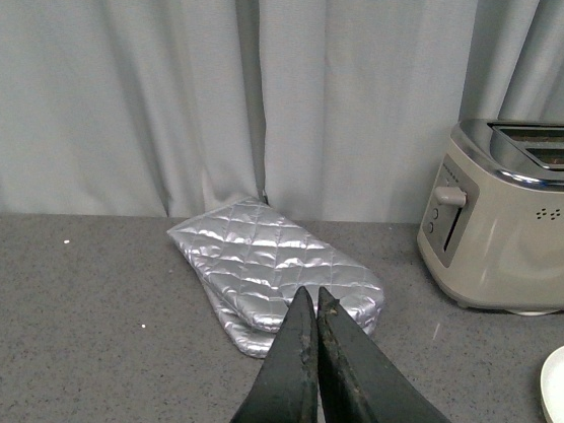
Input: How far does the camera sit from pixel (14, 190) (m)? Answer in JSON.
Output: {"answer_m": 0.603}
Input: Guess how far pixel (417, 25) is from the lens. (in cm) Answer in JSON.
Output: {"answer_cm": 48.7}
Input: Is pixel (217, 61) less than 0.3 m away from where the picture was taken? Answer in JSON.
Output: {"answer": false}
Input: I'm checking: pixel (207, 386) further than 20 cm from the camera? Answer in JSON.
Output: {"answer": true}
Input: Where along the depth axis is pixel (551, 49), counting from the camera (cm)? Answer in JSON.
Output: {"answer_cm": 51.8}
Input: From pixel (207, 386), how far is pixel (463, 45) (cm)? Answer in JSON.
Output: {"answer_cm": 47.8}
